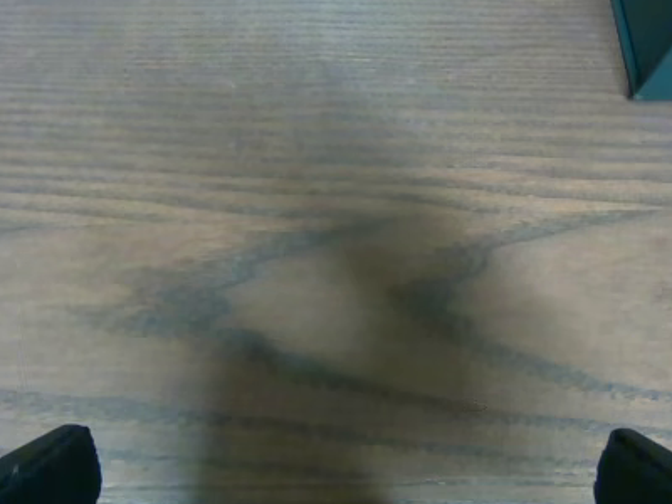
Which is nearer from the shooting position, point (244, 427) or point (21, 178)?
point (244, 427)

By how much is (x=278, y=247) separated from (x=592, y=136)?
0.140 m

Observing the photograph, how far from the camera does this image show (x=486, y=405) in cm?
19.1

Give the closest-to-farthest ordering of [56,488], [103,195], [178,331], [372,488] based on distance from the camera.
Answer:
1. [56,488]
2. [372,488]
3. [178,331]
4. [103,195]

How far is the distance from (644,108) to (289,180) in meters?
0.156

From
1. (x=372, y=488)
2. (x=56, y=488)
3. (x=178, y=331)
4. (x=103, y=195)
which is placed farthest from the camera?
(x=103, y=195)

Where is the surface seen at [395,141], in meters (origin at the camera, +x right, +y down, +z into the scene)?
(0.025, -0.046, 0.231)

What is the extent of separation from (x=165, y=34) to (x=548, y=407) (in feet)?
0.749

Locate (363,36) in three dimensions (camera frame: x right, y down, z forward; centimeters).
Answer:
(1.3, -9.9, 25.2)

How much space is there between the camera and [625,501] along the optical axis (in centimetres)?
8.3

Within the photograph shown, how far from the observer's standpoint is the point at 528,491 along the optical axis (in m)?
0.180

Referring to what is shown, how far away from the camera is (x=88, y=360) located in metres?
0.201

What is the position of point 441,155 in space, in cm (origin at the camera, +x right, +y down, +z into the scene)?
(4.4, -4.0, 22.8)

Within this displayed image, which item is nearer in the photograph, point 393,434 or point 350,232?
point 393,434

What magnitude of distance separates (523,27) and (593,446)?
18.3 cm

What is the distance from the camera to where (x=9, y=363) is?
7.90 inches

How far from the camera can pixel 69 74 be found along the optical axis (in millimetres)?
248

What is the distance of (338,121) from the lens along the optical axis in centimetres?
23.5

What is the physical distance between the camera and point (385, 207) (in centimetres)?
22.0

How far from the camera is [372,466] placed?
18.5cm

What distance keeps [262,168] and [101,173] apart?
67 millimetres

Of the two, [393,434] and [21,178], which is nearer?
[393,434]

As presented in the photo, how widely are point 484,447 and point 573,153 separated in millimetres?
125
